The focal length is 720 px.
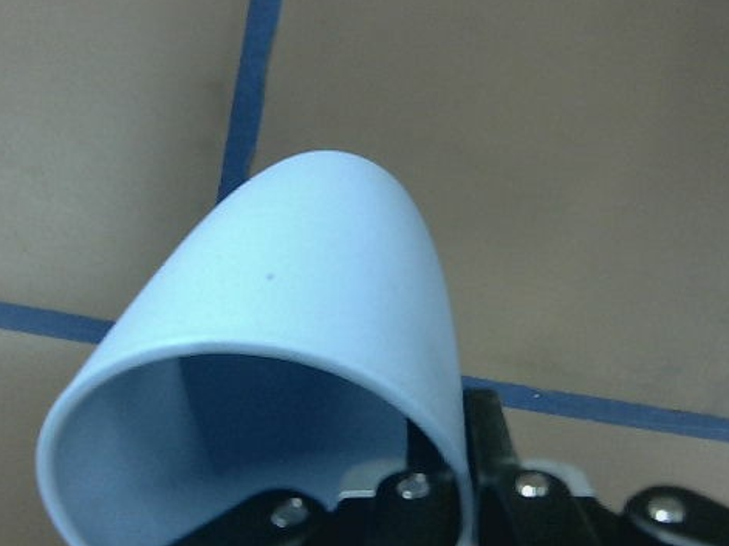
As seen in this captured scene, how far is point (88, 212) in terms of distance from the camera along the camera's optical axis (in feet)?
0.80

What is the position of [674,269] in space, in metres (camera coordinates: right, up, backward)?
(0.111, 0.001, -0.254)

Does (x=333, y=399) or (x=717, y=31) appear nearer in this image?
(x=333, y=399)

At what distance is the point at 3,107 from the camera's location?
0.23m

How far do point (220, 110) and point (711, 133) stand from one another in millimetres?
165

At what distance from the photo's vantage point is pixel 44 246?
0.806ft

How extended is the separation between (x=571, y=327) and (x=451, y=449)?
145mm

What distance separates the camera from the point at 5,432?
26.2cm

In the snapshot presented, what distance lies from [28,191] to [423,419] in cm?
17.4

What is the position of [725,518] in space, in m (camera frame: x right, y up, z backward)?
(0.052, -0.035, -0.101)

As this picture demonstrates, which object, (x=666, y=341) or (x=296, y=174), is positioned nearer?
(x=296, y=174)

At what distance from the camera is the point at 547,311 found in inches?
10.11

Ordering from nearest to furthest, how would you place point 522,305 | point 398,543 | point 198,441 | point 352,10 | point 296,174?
point 398,543 < point 198,441 < point 296,174 < point 352,10 < point 522,305

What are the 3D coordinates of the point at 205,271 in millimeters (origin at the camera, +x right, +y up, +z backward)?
(-30, 0, -141)

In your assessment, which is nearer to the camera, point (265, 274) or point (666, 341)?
point (265, 274)

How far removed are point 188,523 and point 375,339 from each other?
6.6 cm

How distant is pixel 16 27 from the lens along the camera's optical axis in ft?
0.75

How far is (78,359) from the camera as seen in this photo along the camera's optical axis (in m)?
0.26

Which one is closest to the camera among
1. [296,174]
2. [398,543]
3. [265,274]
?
[398,543]

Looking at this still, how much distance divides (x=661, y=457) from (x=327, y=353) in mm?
203

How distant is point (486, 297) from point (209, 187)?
0.10m

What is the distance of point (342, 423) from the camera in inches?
7.56

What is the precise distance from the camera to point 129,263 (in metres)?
0.25
